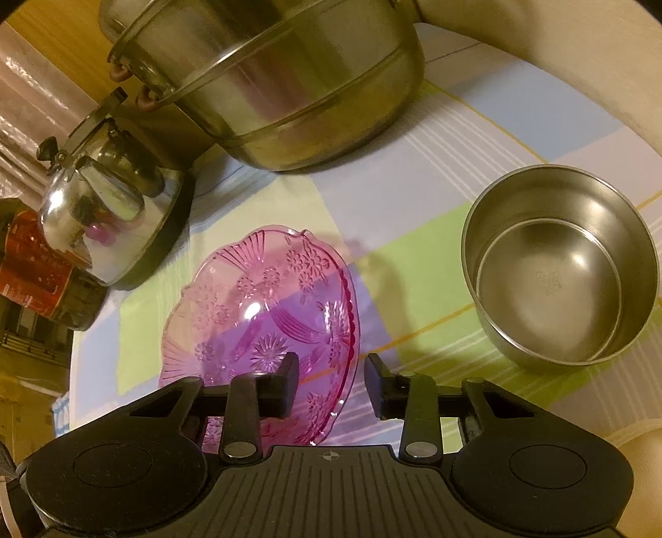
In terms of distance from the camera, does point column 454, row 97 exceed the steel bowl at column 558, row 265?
yes
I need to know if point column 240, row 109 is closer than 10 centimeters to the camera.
no
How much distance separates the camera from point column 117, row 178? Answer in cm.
approx. 25.9 centimeters
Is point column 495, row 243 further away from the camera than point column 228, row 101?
no
